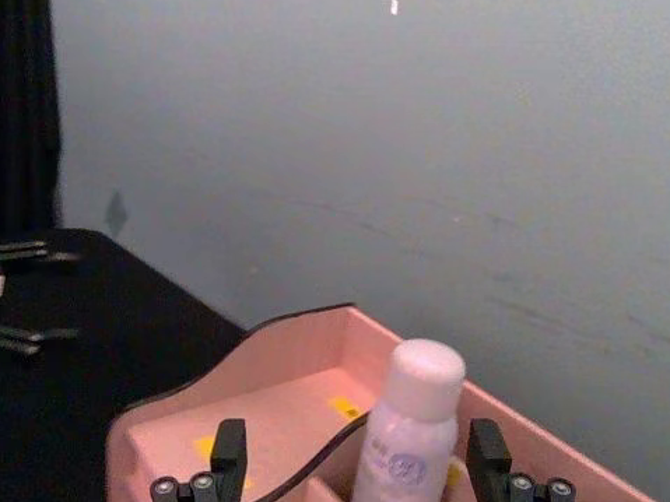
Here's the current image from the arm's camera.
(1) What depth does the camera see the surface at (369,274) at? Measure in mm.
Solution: 511
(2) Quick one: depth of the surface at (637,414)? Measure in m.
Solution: 0.363
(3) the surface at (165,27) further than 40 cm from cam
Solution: Yes.
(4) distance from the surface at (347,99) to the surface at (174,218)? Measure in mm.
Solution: 346
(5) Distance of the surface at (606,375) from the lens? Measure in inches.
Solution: 14.7
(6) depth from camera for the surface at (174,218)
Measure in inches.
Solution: 29.1
